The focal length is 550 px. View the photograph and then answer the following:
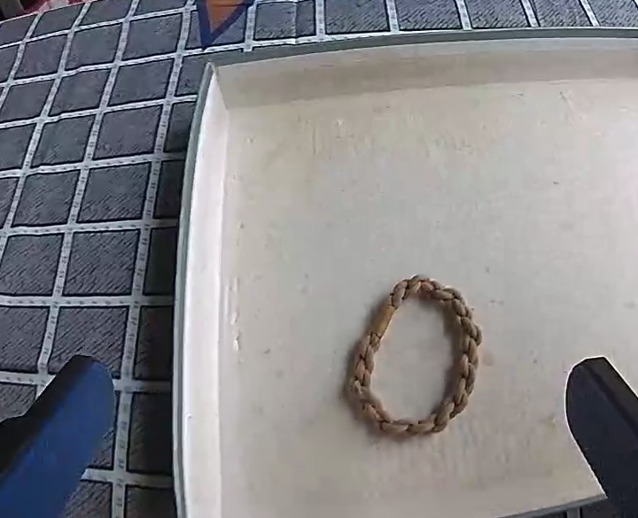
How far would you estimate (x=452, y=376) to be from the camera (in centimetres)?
20.1

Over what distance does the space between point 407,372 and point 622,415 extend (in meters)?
0.12

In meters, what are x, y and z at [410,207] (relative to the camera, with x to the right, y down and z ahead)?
(0.040, -0.022, 0.238)

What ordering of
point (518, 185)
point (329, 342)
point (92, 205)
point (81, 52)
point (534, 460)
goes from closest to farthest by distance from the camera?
point (534, 460)
point (329, 342)
point (518, 185)
point (92, 205)
point (81, 52)

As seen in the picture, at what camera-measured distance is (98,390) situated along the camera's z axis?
103 mm

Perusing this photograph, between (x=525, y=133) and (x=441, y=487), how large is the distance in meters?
0.17

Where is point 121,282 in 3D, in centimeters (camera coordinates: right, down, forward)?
(-9.0, 1.2, 24.0)

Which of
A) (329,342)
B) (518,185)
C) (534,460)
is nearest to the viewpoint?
(534,460)

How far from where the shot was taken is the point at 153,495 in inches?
7.66

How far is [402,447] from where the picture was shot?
0.19m

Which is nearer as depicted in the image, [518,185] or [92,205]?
[518,185]

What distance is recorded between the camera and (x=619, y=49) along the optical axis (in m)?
0.25

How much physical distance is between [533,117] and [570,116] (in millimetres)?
20

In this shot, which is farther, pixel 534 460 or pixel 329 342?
pixel 329 342

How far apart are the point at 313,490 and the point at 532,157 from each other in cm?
17.7

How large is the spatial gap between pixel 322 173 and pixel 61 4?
0.98 meters

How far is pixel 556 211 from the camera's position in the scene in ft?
0.75

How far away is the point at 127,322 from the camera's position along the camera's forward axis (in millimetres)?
230

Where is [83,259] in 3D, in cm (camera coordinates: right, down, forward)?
(-11.3, 0.2, 24.7)

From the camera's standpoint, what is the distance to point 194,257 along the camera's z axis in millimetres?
214

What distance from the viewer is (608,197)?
229mm

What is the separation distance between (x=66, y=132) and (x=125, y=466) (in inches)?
7.53
